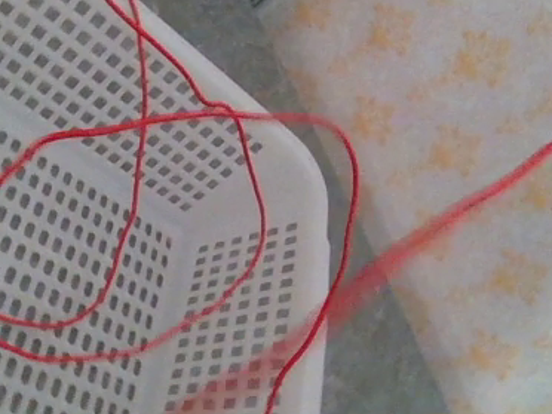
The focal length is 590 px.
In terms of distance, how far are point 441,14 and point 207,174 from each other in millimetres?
337

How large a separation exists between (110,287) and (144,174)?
8.1 cm

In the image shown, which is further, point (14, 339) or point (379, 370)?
point (379, 370)

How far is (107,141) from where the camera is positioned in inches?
14.52

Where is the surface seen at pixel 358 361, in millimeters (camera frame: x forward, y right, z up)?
(533, 73, -139)

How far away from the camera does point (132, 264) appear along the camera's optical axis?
1.231ft

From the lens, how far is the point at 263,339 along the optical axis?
13.17 inches

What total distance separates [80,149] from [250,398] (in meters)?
0.189

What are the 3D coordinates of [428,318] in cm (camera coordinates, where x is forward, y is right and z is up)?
(68.7, 17.0, -12.7)

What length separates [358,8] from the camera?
2.114 feet

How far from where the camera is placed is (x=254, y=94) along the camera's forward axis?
1.883 feet

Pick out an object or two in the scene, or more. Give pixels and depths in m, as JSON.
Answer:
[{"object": "white basket", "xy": [218, 267], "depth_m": 0.390}]

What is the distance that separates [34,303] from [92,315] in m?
0.040

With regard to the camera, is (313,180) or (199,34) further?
(199,34)

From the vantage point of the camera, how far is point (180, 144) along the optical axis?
37.7 cm

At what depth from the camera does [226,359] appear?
33.8cm

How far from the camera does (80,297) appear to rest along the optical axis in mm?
336
